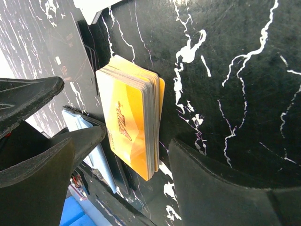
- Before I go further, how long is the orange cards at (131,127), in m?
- approximately 0.098 m
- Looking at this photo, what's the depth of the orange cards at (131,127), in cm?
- approximately 15.4 cm
